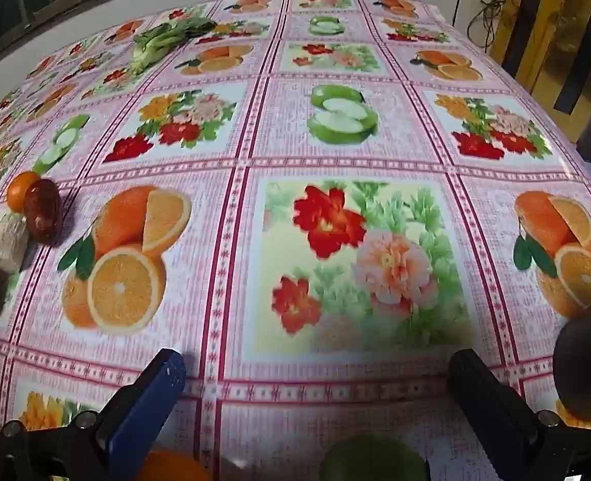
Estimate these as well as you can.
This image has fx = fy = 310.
So which is further, the point at 64,242 or the point at 94,474?
(a) the point at 94,474
(b) the point at 64,242
b
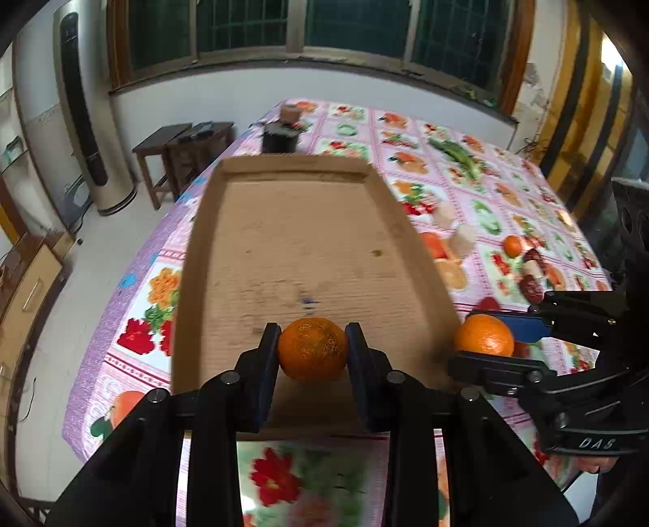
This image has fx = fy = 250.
So which is further, the point at 212,67 or the point at 413,155?
(a) the point at 413,155
(b) the point at 212,67
b
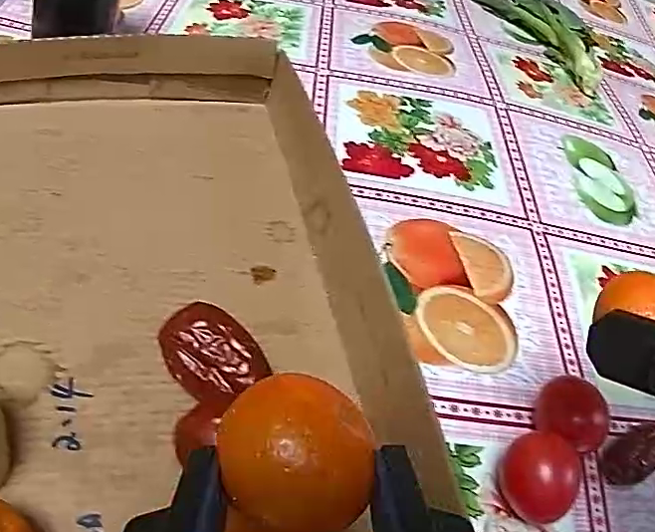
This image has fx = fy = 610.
So which is further, the point at 430,498 or the point at 181,293?
(a) the point at 430,498
(b) the point at 181,293
b
